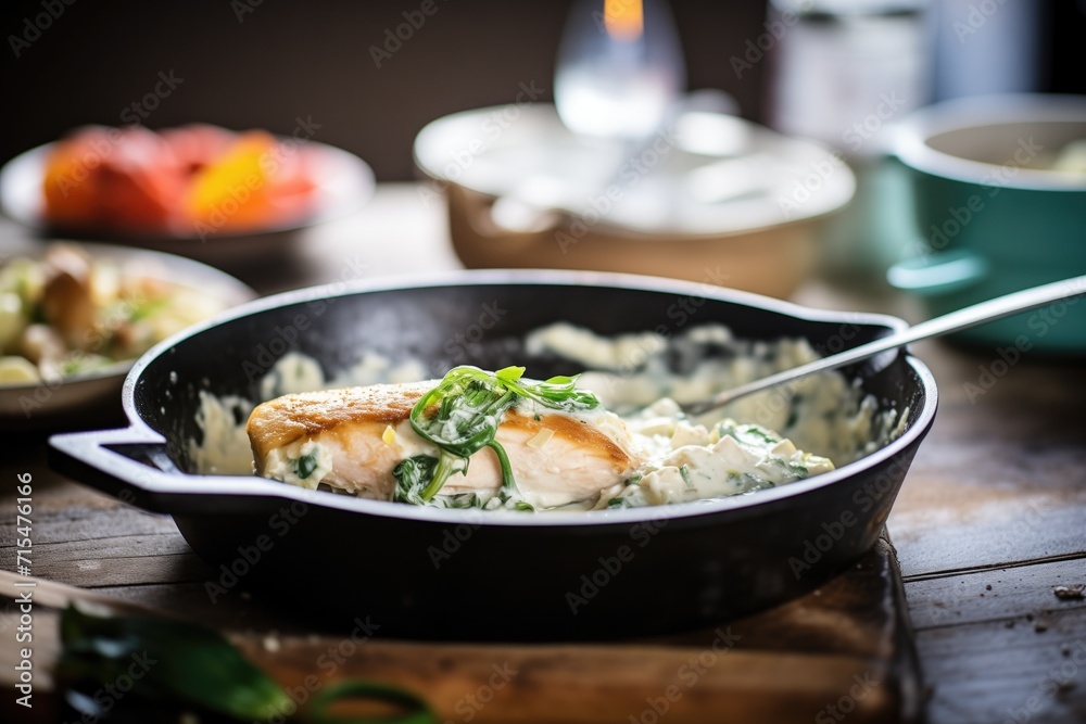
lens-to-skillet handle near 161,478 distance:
49.6 centimetres
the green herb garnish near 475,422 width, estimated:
5.1 centimetres
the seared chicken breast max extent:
13.5 centimetres
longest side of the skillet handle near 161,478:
8.1 centimetres
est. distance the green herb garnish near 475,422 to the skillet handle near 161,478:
11.8 centimetres
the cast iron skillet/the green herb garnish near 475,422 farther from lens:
the green herb garnish
